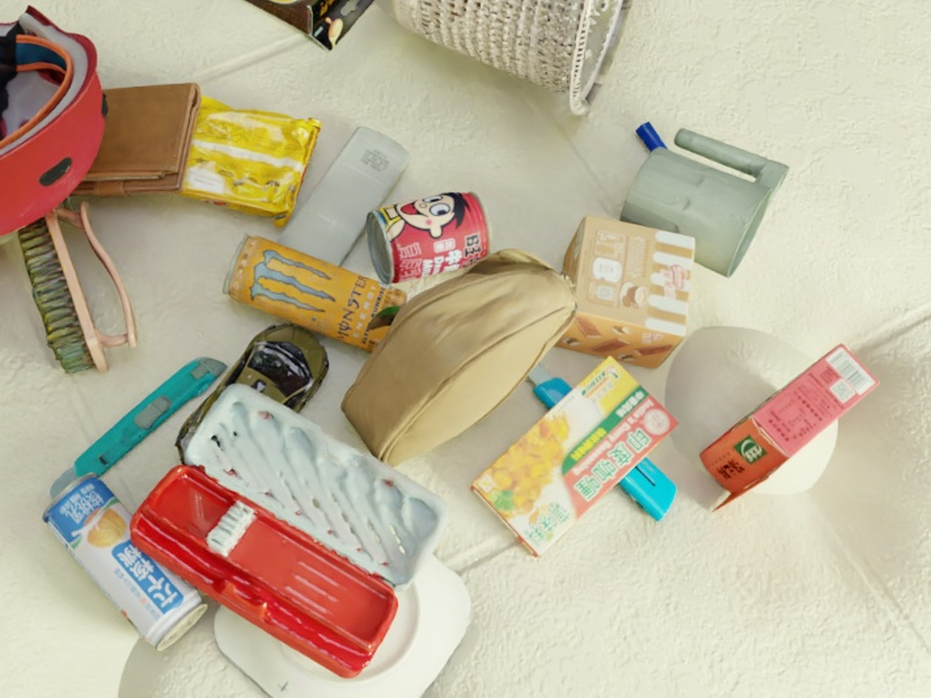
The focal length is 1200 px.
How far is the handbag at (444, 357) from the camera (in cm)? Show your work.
Edges: (364, 444), (545, 263)
Actual size ≈ 19.4 cm
Size in pixels = √((545 − 364)² + (444 − 263)²) = 256 px
Distance from the camera = focal length × actual size / size in pixels = 1200 × 19.4 / 256 = 90.9 cm
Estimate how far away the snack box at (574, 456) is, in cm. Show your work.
Edges: (506, 524), (647, 391)
Actual size ≈ 15.5 cm
Size in pixels = √((647 − 506)² + (524 − 391)²) = 194 px
Distance from the camera = focal length × actual size / size in pixels = 1200 × 15.5 / 194 = 95.9 cm
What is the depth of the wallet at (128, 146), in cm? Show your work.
Edges: (73, 193), (197, 86)
Actual size ≈ 14.3 cm
Size in pixels = √((197 − 73)² + (193 − 86)²) = 164 px
Distance from the camera = focal length × actual size / size in pixels = 1200 × 14.3 / 164 = 104.6 cm
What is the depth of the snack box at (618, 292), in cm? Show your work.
Edges: (626, 221), (626, 363)
Actual size ≈ 11.9 cm
Size in pixels = 363 − 221 = 142 px
Distance from the camera = focal length × actual size / size in pixels = 1200 × 11.9 / 142 = 100.6 cm
